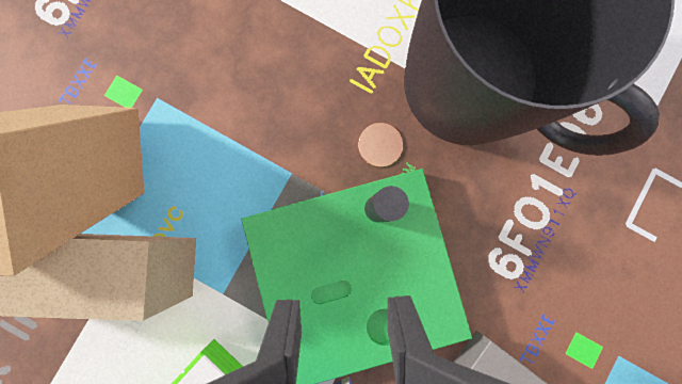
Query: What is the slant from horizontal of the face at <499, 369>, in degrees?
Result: Approx. 0°
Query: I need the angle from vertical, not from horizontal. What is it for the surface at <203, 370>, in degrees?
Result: Approx. 90°
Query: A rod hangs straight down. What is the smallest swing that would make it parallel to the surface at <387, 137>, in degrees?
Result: Approx. 90°
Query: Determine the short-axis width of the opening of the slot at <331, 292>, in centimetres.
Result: Approx. 1 centimeter
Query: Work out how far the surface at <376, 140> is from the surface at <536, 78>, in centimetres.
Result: Approx. 10 centimeters
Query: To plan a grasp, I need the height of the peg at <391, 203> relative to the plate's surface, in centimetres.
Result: Approx. 5 centimeters
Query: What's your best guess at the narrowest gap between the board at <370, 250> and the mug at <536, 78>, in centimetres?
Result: Approx. 2 centimeters
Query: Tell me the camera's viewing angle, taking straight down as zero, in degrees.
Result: Approx. 5°
